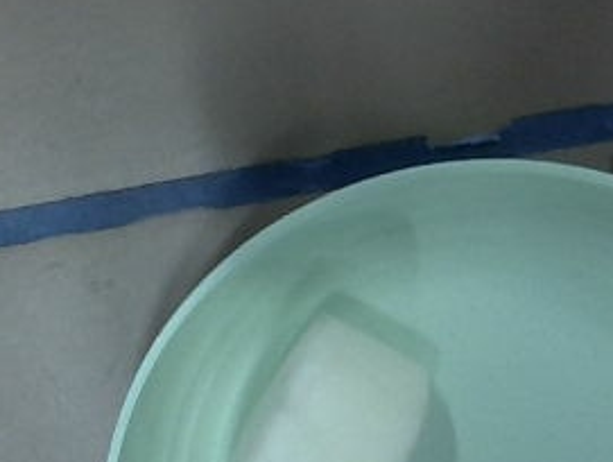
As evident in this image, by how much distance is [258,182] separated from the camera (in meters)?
0.279

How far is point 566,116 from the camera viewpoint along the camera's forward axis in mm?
272

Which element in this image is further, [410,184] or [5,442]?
[5,442]

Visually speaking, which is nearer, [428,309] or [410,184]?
[410,184]

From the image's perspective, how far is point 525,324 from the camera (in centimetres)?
28.2

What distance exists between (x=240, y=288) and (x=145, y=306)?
3.5cm

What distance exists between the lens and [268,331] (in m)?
0.280

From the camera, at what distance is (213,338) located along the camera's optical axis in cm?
27.3

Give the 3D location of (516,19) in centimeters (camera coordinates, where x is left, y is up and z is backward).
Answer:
(-5.2, 5.2, -26.5)

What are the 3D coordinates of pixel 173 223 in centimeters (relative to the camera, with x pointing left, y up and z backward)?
(3.6, 0.2, -28.2)

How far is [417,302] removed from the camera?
280mm

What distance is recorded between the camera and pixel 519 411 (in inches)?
11.35

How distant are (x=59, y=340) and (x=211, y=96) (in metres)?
0.081

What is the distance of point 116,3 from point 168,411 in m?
0.106

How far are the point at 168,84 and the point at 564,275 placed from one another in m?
0.113

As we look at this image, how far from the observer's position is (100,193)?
0.922ft

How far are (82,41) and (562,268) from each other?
5.38 inches

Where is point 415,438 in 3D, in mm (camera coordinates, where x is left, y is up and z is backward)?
(-29, -55, -285)

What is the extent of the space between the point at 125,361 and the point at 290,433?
51mm

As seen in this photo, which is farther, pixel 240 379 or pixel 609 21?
pixel 240 379

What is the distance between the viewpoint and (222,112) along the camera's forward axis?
10.77 inches
